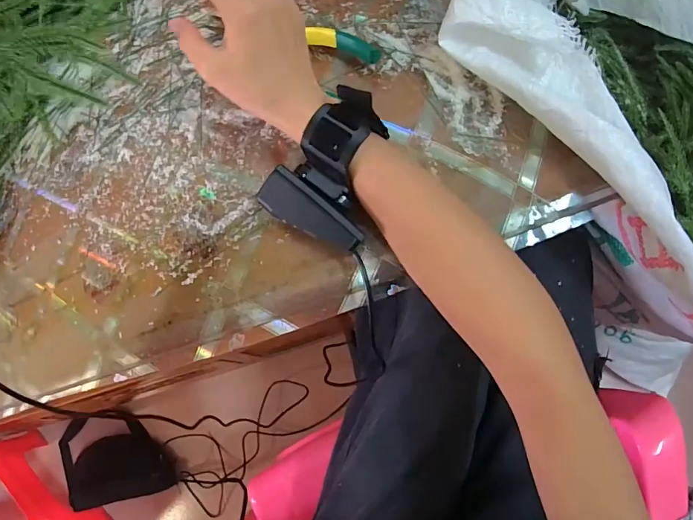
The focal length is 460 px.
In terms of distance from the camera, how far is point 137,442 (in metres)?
0.807

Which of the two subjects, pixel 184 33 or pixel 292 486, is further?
pixel 292 486

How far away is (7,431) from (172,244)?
0.876 metres

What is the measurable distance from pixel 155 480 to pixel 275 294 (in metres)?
0.681

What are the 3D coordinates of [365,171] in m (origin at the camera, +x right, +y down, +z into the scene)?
(0.012, -0.052, 0.265)

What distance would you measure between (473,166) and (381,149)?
8.5 centimetres

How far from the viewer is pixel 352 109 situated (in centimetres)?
25.5

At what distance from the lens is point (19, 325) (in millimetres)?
336

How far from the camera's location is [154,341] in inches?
12.52

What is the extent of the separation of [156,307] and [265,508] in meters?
0.303

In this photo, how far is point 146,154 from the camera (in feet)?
1.156

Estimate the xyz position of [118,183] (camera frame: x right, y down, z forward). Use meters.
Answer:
(-0.190, -0.070, 0.352)

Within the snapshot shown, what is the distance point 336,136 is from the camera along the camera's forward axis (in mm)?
254

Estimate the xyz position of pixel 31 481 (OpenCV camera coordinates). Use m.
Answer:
(-0.636, 0.462, 0.698)

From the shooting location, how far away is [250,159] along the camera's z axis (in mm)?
337

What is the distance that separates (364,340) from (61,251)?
309 millimetres

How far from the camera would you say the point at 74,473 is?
79.3cm

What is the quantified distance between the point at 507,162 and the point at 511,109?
51 mm

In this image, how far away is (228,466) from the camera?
76.3cm
